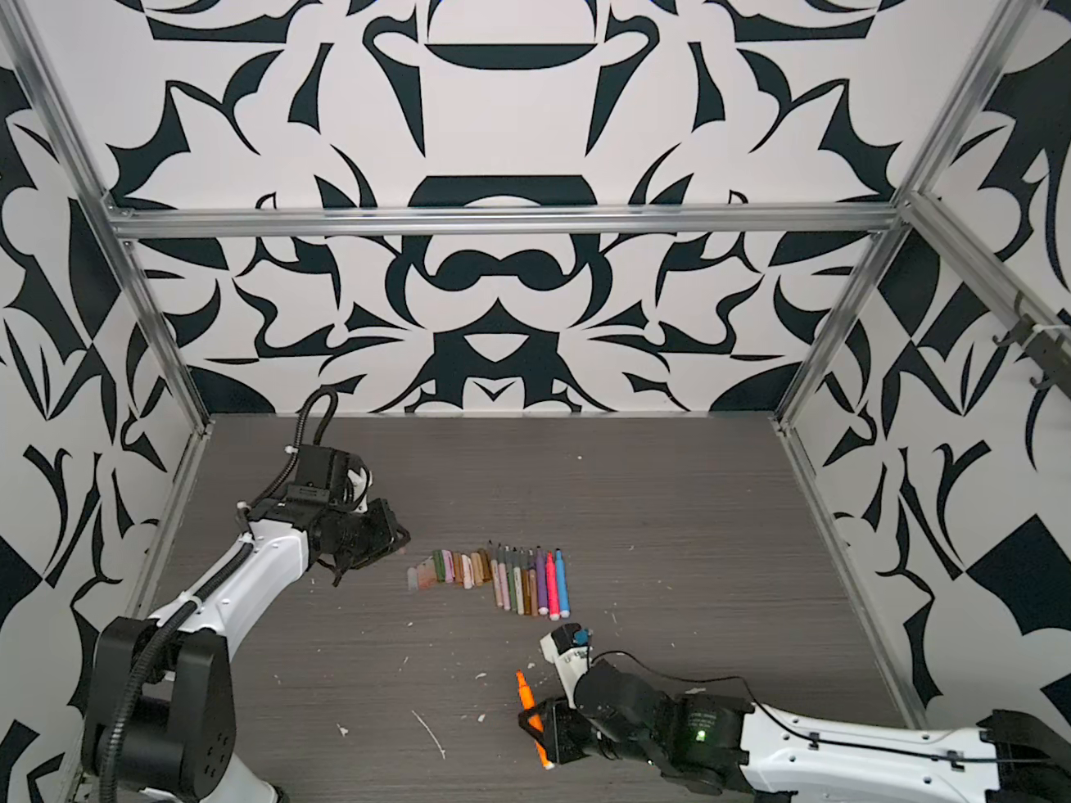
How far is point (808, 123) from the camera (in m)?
0.861
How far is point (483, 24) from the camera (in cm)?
77.1
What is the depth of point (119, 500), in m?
1.013
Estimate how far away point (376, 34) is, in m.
0.781
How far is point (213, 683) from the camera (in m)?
0.464
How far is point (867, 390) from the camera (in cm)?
104.5
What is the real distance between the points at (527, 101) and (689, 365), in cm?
57.2
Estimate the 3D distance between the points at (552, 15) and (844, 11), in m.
0.358
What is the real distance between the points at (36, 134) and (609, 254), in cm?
83.1
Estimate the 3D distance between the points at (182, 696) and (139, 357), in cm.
81.9
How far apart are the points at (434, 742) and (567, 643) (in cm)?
26.1
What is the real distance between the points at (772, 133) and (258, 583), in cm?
90.3
